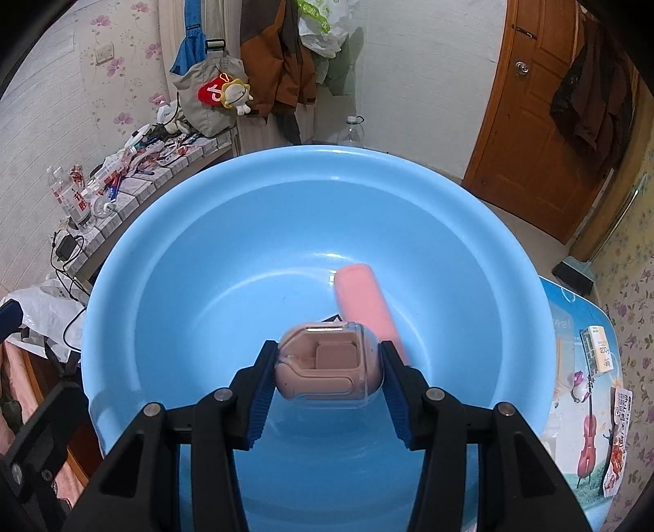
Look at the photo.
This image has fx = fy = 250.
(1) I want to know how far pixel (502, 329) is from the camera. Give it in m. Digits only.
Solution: 0.114
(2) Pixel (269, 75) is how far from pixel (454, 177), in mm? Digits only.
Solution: 1176
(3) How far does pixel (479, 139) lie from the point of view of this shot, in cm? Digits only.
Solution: 102.3
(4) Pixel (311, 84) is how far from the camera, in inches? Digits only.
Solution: 31.3
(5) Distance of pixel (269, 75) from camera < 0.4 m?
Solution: No
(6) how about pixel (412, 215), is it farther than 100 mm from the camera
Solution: Yes
